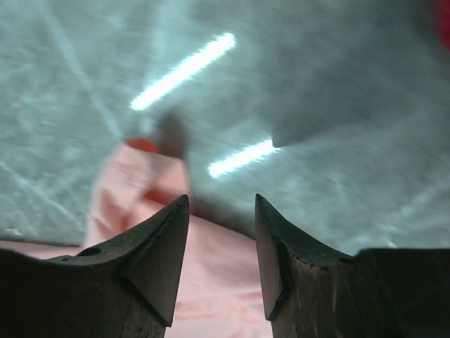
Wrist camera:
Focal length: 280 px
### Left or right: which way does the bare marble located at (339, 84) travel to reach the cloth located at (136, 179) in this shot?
left

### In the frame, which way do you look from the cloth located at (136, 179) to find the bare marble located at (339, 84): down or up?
up

